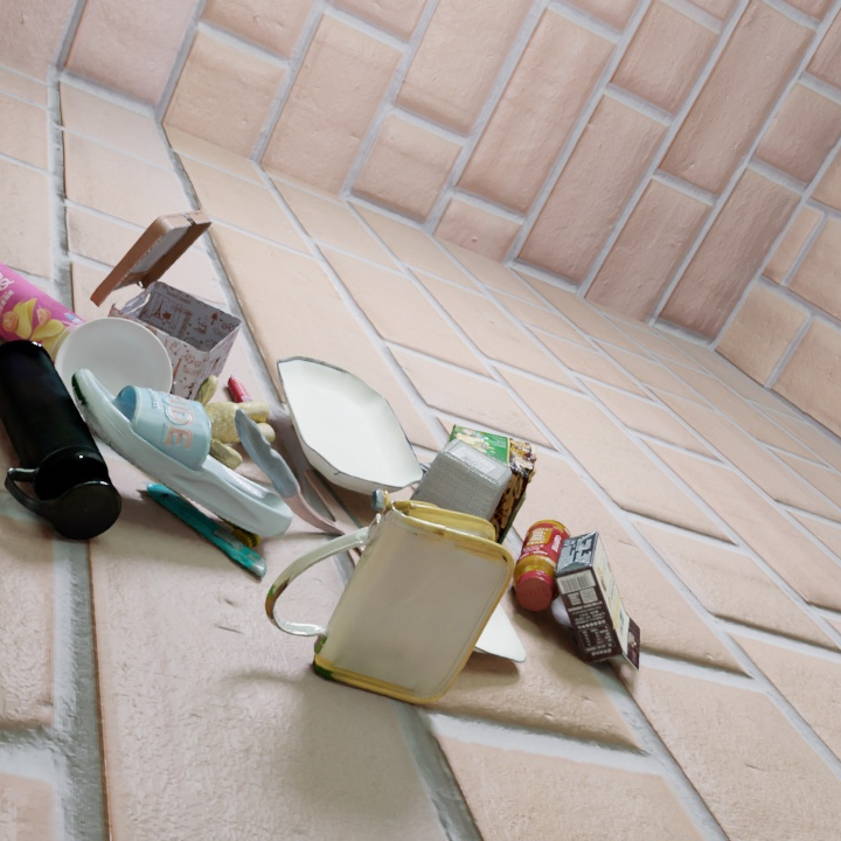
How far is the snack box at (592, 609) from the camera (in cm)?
114.9
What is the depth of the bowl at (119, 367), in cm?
111.9
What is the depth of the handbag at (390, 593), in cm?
87.6
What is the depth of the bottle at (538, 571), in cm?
121.6
